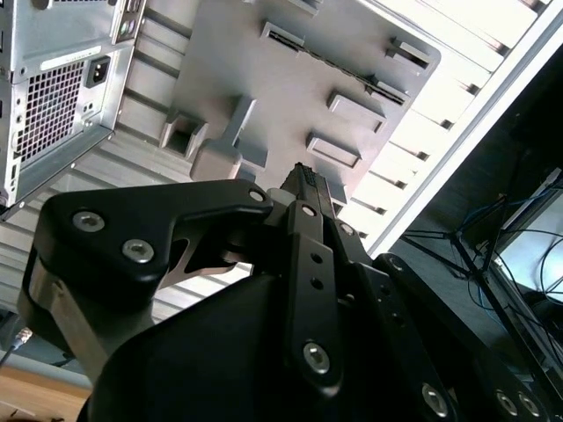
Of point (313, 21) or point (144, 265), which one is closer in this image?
point (144, 265)

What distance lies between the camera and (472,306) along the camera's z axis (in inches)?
63.63

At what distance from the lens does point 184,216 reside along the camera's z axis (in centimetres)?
9.3

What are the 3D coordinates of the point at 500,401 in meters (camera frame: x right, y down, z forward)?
(0.049, 0.043, 0.077)

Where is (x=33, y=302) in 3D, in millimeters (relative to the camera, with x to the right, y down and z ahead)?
(-62, 24, 86)

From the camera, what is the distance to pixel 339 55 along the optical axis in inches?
12.65

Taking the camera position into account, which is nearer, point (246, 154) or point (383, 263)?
point (383, 263)

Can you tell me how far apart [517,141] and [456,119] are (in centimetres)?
108.2

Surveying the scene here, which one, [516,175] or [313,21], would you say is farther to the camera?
[516,175]

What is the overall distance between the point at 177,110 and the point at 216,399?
339 mm

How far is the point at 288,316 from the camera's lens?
0.239 feet

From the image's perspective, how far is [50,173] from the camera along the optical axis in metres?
0.27

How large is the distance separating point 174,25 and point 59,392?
0.90m

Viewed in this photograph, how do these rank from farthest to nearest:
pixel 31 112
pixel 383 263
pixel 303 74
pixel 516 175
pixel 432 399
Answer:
pixel 516 175
pixel 303 74
pixel 31 112
pixel 383 263
pixel 432 399

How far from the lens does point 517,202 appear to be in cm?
112.1

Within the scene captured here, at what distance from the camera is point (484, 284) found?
1.06 metres

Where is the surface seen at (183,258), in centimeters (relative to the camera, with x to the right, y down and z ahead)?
(-2.8, 1.4, 10.0)

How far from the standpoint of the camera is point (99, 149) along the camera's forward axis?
0.39m

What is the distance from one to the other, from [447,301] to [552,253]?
480 mm

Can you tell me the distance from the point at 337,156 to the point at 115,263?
0.32 m

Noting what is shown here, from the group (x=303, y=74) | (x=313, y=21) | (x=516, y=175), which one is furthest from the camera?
(x=516, y=175)

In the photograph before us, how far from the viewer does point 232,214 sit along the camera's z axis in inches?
4.17

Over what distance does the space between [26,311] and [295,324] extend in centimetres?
7.0
